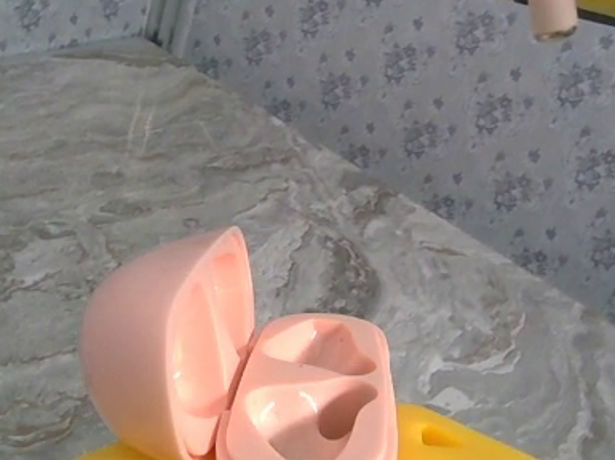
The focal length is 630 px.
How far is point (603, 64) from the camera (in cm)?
59.3
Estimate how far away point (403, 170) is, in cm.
73.2
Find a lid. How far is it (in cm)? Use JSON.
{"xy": [168, 323], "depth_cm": 6.4}
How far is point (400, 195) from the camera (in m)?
0.651
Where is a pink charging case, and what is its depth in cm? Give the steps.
Location: (293, 409)
Edges: (100, 412), (396, 409)
Span in pixels = √((396 - 100)² + (412 - 409)²) = 296 px
True span ≈ 3.4 cm
Distance from the camera = focal length · true span / span in pixels = 630 · 3.4 / 296 = 7.2 cm
